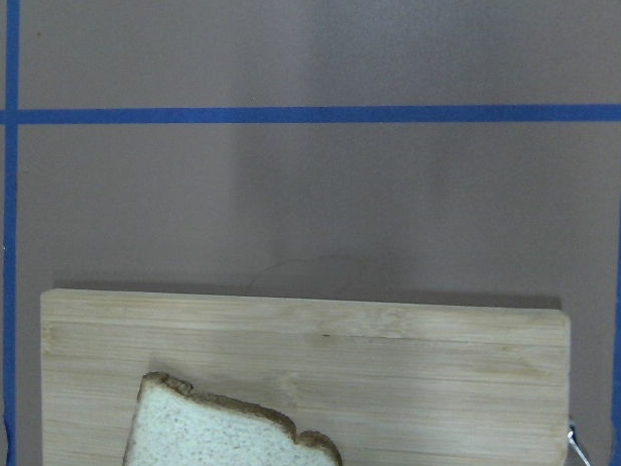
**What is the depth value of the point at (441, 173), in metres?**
Around 0.286 metres.

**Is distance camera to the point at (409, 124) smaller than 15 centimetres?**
Nope

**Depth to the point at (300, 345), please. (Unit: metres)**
It's about 0.285 metres away.

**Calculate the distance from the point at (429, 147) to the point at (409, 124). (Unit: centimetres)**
Straight line: 1.9 centimetres.

